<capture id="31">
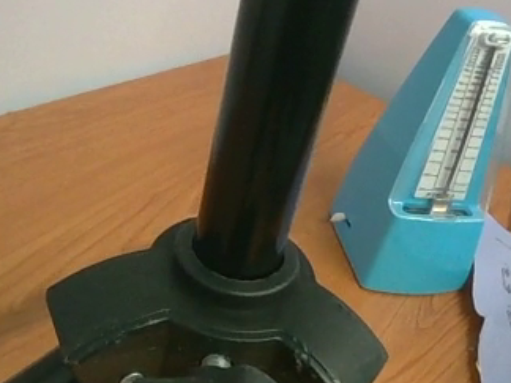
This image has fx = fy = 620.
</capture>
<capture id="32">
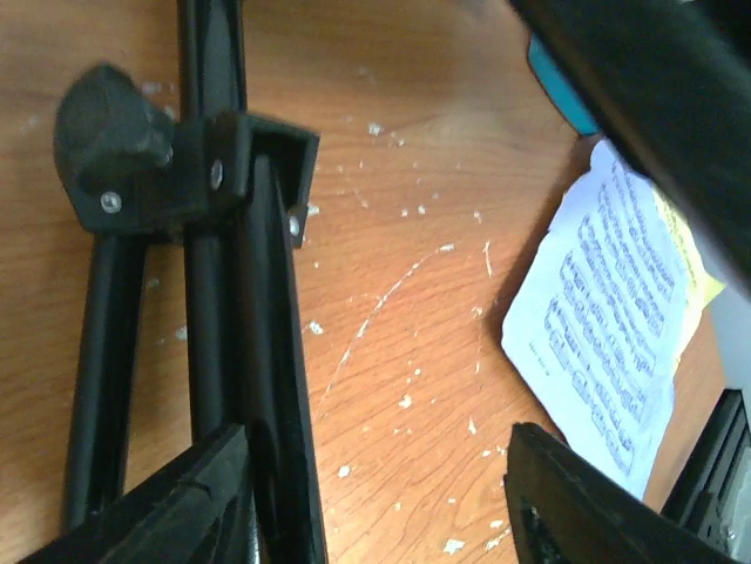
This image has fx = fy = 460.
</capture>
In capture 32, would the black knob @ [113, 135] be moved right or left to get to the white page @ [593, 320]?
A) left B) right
B) right
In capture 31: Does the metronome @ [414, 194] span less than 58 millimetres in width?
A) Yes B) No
B) No
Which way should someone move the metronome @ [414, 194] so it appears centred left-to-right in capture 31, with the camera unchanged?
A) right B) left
B) left
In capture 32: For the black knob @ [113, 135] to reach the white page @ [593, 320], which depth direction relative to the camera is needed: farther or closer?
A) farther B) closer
A) farther
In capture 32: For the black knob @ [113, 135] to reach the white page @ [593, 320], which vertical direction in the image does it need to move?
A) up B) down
B) down
